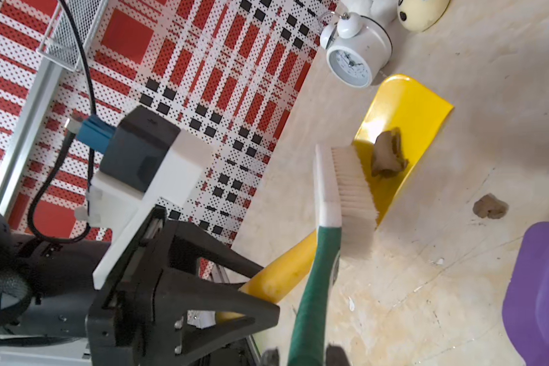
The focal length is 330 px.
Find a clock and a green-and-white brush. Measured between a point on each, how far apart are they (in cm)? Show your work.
Clock: at (355, 41), depth ~ 42.6 cm
Green-and-white brush: at (345, 207), depth ~ 15.7 cm
Difference in the image plane ~ 19.0 cm
Depth difference = 42.6 - 15.7 = 26.9 cm
Total distance = sqrt(difference in the image plane**2 + depth difference**2) = sqrt(19.0**2 + 26.9**2) = 32.9 cm
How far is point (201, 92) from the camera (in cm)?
69.1
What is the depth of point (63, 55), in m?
0.543
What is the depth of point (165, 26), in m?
0.634
